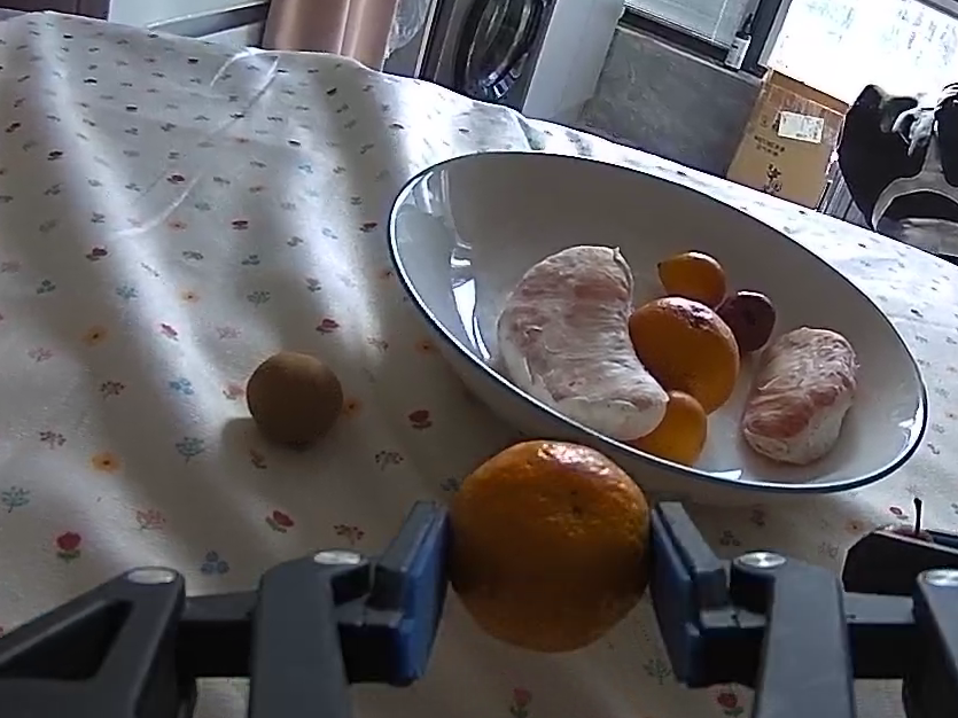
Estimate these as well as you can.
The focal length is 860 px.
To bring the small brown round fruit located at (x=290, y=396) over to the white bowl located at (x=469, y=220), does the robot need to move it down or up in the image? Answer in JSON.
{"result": "up"}
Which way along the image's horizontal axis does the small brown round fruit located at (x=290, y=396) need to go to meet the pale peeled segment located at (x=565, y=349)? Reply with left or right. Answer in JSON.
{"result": "right"}
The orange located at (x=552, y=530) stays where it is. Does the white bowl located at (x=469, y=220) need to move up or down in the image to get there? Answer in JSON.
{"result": "down"}
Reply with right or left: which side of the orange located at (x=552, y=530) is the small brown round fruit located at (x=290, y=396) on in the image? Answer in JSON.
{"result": "left"}
